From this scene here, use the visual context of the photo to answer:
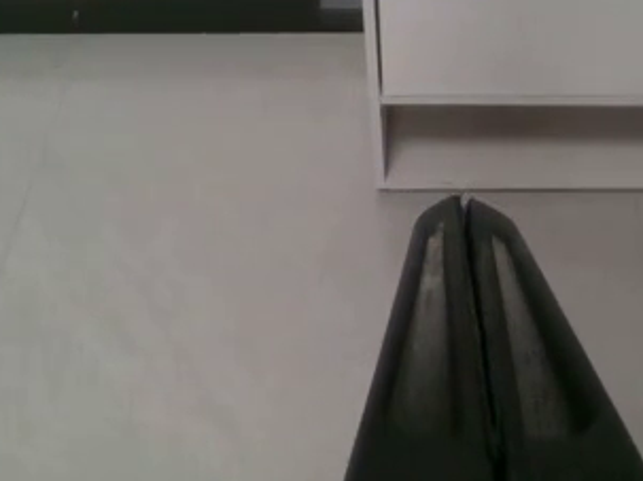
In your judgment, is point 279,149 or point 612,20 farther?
point 279,149

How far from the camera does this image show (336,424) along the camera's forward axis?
21.83 inches

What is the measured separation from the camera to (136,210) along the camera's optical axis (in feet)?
2.260

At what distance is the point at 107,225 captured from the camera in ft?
2.238

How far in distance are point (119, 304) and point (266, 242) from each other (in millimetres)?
138

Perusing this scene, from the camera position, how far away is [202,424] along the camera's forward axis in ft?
1.855

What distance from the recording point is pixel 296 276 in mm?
632

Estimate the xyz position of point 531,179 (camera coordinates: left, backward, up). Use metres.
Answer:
(-0.202, -0.654, 0.059)

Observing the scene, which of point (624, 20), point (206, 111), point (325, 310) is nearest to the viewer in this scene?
point (624, 20)

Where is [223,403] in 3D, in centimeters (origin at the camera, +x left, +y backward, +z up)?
(7.8, -57.4, -13.3)

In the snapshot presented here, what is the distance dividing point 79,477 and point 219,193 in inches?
11.02

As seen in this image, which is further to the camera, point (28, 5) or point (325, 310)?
point (28, 5)

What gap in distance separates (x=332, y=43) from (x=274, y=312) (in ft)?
1.118

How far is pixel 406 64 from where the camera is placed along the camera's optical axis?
0.534 metres

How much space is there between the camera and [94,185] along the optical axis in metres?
0.711

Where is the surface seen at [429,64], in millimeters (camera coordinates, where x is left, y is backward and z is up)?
(-84, -532, 135)

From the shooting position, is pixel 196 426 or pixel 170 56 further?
pixel 170 56

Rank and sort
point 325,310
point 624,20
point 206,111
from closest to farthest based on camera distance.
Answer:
point 624,20 → point 325,310 → point 206,111

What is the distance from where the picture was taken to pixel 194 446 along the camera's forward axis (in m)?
0.557

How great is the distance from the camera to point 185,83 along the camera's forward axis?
776 mm

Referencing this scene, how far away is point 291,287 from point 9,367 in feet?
0.793

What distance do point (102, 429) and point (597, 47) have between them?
48.6 centimetres

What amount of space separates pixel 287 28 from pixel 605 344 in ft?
1.602
